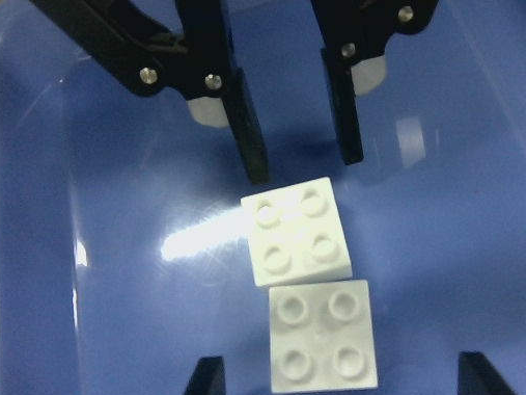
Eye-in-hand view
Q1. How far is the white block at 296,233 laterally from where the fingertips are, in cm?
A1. left by 1.4 cm

